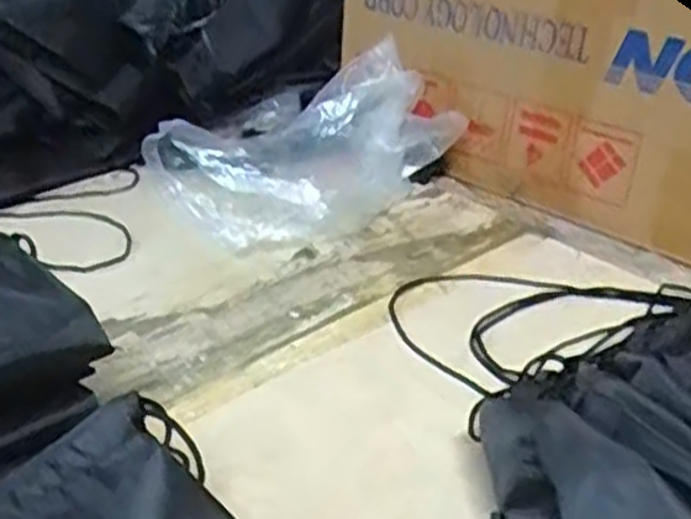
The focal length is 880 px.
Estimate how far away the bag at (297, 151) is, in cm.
95.2
